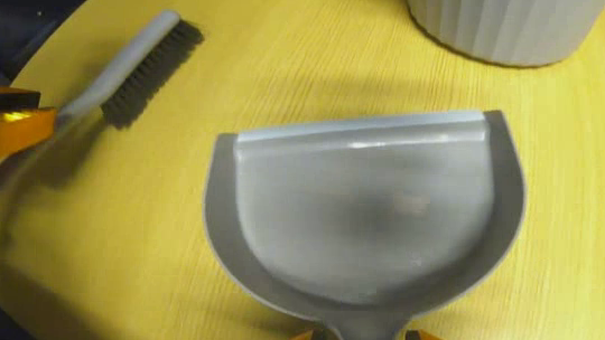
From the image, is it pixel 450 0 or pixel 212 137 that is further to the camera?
pixel 212 137

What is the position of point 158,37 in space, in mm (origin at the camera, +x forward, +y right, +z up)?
(307, -144, 145)

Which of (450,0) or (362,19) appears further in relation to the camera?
(362,19)

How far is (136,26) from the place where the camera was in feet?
1.42

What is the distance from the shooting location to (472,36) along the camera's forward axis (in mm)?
250

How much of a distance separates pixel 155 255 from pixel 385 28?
308 millimetres

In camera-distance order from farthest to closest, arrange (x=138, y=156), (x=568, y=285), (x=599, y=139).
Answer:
(x=138, y=156)
(x=599, y=139)
(x=568, y=285)

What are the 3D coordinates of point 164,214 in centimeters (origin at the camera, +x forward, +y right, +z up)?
(26.7, -11.1, -3.8)

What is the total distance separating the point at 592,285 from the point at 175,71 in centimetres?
42.9

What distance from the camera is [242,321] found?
21.5 centimetres

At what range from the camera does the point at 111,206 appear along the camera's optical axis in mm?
284

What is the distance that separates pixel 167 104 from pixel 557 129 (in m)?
0.35

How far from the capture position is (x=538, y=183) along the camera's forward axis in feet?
0.71

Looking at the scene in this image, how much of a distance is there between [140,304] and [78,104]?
19.3 centimetres

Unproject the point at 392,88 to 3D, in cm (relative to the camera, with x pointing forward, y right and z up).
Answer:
(28.1, 7.3, 7.7)

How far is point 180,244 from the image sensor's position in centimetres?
25.2

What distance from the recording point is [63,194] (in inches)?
12.10

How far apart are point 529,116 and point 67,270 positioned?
1.401 ft

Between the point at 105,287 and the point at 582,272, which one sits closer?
the point at 582,272

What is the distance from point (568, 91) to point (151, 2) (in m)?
0.56

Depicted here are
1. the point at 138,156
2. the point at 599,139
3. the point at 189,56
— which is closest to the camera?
the point at 599,139

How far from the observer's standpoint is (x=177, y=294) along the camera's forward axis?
23.3 centimetres

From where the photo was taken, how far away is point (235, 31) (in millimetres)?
363
